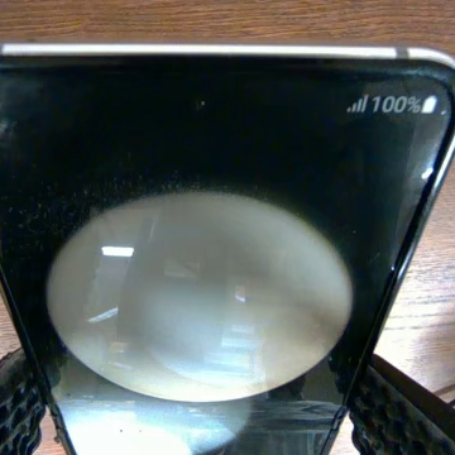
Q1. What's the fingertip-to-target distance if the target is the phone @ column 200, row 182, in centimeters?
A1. Something like 5.2 cm.

